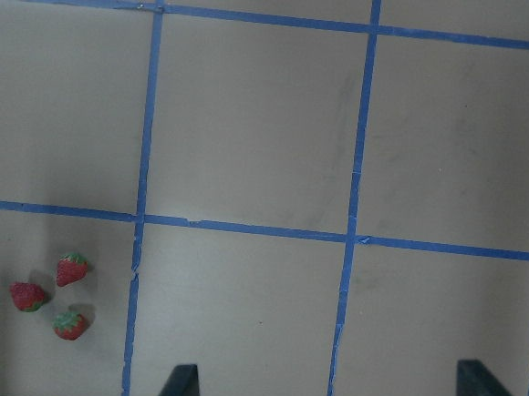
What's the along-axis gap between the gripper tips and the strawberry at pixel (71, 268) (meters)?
0.298 m.
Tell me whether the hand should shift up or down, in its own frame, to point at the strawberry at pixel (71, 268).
Down.
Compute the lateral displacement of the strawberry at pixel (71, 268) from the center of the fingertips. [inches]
Left 10.1 in.
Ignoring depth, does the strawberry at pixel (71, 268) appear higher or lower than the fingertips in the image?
Higher.
